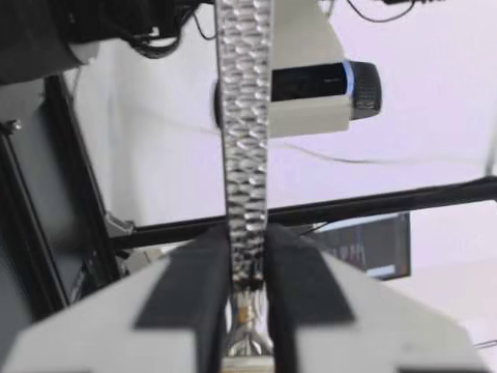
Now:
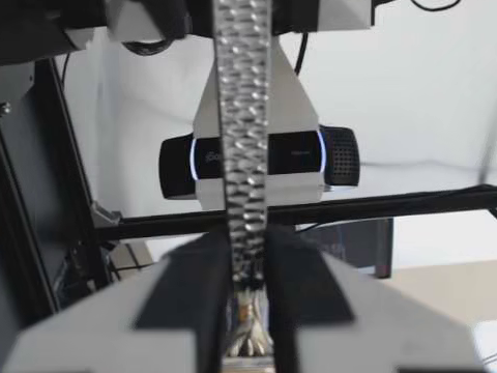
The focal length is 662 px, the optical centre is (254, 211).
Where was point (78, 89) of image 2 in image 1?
[87, 104]
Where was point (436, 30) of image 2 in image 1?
[435, 27]
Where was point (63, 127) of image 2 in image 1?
[74, 141]
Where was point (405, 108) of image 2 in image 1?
[408, 105]
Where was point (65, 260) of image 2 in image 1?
[81, 271]
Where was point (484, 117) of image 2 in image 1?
[487, 110]
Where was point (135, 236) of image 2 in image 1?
[148, 244]
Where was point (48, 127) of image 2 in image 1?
[59, 142]
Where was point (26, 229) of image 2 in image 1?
[41, 240]
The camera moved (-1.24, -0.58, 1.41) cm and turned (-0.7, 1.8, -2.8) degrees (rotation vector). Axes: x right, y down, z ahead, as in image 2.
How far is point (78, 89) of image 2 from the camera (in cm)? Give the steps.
Same point in image 1: (87, 104)
Lens distortion: small
With the camera's turn undone = (87, 104) rotated by (0.7, -1.8, 2.8) degrees = (70, 86)
Parallax in x = 70 − 78 = -8 px, too small to triangulate
Estimated depth ≈ 78.0 cm
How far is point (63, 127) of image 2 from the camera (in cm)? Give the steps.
Same point in image 1: (74, 141)
Lens distortion: small
With the camera's turn undone = (74, 141) rotated by (0.7, -1.8, 2.8) degrees = (55, 123)
Parallax in x = 55 − 63 = -8 px, too small to triangulate
Estimated depth ≈ 71.1 cm
